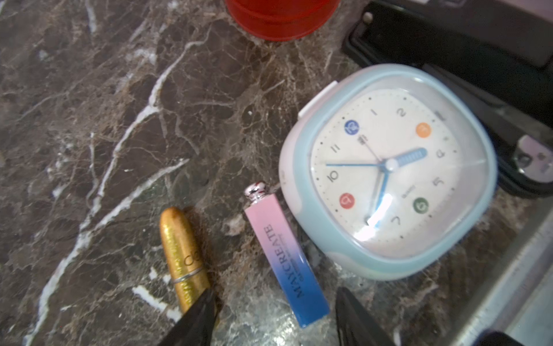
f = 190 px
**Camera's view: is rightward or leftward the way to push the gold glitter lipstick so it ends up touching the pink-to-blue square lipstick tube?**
Rightward

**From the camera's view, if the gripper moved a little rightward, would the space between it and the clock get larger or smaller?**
Smaller

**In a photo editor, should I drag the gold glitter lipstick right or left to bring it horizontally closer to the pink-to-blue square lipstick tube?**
Right

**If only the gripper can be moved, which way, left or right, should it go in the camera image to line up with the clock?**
Right

